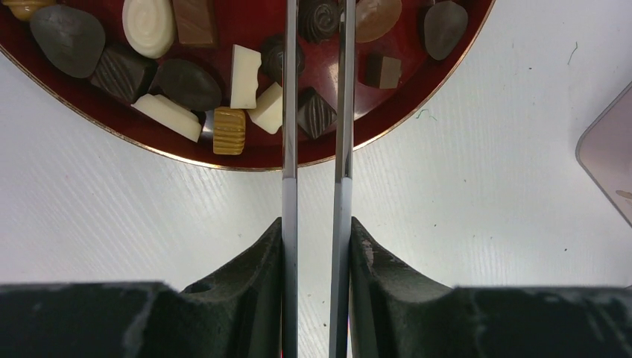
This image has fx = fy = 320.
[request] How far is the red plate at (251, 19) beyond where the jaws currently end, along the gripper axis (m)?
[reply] 0.12 metres.
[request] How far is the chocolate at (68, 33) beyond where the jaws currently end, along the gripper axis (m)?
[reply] 0.08 metres.
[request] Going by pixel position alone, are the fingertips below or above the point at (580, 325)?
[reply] Above.
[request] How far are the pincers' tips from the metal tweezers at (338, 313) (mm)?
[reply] 47 millimetres.
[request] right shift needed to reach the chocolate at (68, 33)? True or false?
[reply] False.
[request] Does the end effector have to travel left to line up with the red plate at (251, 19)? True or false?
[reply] True.
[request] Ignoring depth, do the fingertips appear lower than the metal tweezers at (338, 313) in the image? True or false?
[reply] False.
